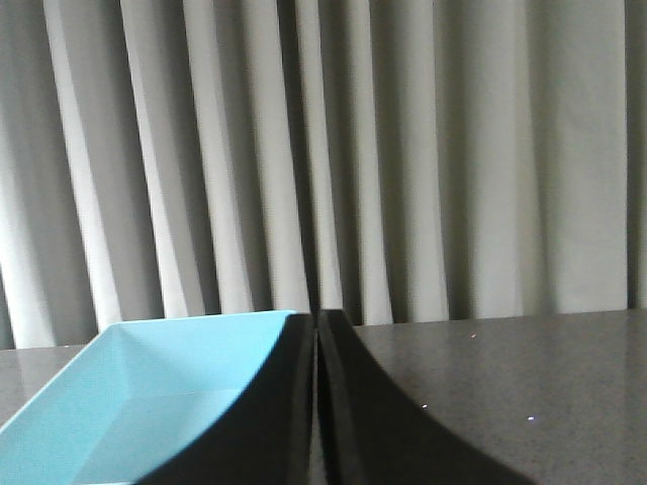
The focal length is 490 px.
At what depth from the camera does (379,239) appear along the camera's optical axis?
0.80 m

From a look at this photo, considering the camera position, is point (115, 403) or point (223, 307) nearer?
point (115, 403)

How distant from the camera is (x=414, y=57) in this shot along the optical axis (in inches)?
28.70

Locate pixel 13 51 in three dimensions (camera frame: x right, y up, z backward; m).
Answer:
(-0.461, 0.251, -0.741)

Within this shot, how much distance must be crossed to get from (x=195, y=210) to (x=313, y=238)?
0.659 ft

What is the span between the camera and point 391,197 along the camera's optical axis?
811 millimetres

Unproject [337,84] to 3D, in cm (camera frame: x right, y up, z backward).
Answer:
(2.0, 21.1, -77.0)

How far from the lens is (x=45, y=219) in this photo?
0.80m

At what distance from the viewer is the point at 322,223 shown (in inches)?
31.45

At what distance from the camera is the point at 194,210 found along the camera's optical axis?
32.23 inches

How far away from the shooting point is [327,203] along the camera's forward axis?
2.592 feet

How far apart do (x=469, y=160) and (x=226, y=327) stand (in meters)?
0.44

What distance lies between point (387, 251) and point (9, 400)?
22.76 inches

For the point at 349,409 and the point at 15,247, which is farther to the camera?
the point at 15,247

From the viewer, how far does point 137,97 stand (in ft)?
2.45

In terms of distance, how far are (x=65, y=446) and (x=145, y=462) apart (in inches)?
3.10

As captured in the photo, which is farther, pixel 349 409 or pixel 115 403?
pixel 115 403

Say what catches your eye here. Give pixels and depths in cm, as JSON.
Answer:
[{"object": "box", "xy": [152, 389], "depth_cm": 64.5}]
